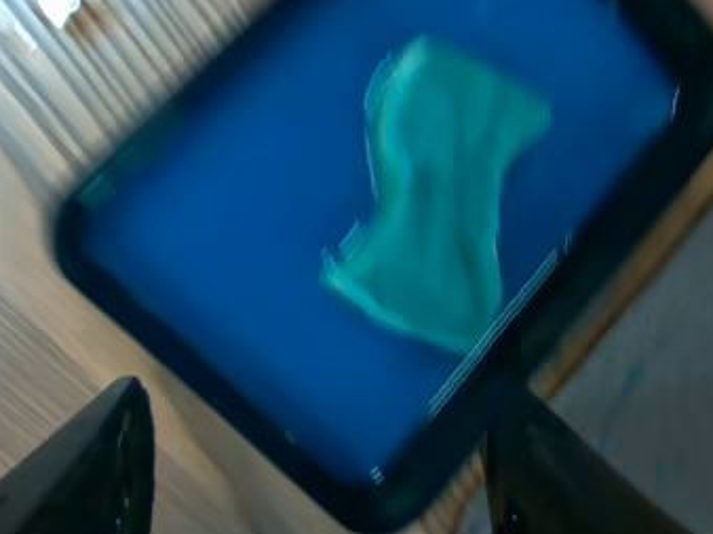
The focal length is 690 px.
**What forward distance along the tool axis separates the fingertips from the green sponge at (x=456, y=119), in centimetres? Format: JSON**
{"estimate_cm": 19.7}

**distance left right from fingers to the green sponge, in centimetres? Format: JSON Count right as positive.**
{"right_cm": 5.8}

